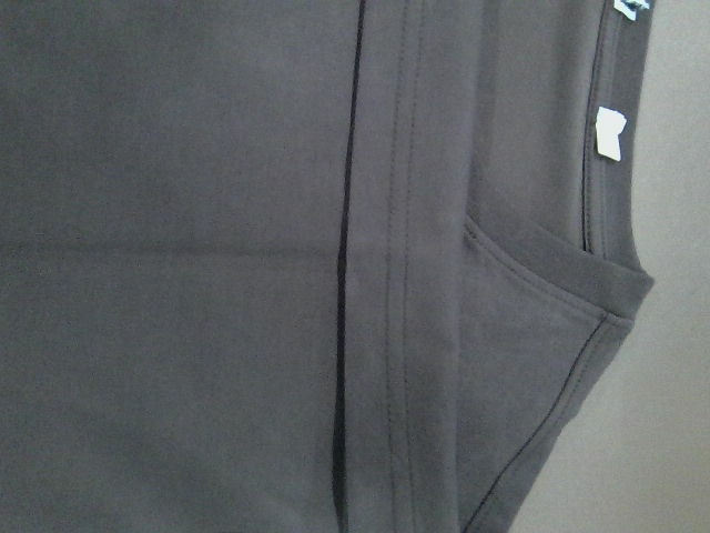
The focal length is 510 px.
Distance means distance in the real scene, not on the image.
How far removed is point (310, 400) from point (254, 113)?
96mm

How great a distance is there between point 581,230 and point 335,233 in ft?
0.309

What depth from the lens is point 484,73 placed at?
188 mm

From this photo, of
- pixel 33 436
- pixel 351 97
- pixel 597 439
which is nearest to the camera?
pixel 33 436

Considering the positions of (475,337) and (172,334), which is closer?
(172,334)

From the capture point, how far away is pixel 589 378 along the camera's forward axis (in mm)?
193

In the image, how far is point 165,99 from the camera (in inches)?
6.42

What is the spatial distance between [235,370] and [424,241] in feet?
0.252

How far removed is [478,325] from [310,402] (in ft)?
0.213

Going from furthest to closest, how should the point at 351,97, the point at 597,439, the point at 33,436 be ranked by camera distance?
the point at 597,439 → the point at 351,97 → the point at 33,436

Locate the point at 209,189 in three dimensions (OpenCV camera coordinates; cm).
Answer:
(-4.7, -2.4, 16.5)

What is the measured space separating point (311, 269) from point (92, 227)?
0.224ft

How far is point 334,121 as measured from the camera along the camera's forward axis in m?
0.175

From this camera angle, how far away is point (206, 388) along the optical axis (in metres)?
0.162

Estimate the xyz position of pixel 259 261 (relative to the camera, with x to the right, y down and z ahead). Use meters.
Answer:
(-0.032, -0.001, 0.167)

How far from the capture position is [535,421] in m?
0.186

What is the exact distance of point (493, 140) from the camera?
18.7 cm

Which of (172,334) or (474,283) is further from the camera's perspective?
(474,283)

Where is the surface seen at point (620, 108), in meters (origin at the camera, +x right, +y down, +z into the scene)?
(0.104, -0.062, 0.201)

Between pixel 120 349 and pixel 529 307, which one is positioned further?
pixel 529 307

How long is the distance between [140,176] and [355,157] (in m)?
0.069

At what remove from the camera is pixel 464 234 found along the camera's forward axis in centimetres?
18.3

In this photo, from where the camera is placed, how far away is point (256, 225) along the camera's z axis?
168 millimetres
